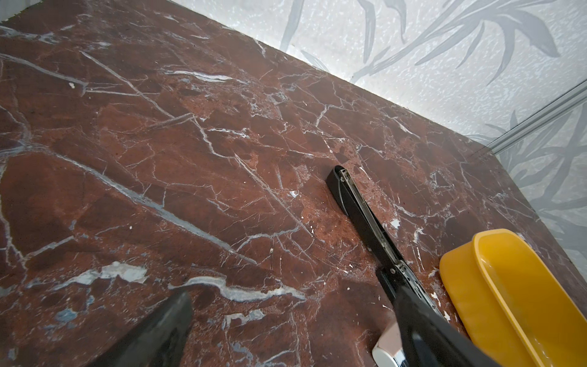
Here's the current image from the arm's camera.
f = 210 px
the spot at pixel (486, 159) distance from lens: 64.0cm.
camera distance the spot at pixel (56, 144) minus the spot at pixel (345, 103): -27.0cm.
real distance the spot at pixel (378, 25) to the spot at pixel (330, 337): 57.9cm.
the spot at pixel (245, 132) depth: 29.9cm.
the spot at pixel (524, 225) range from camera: 50.6cm.
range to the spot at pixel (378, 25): 47.8cm.
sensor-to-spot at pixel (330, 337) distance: 20.2cm.
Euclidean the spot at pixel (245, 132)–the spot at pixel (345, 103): 26.8cm.
